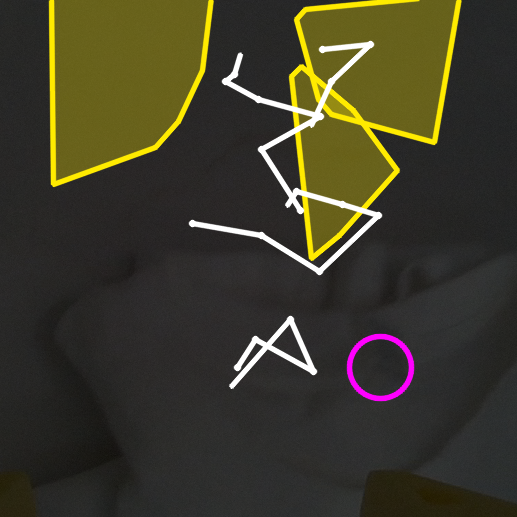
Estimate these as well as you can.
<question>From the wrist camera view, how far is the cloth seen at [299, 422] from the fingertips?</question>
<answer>approx. 10.2cm</answer>
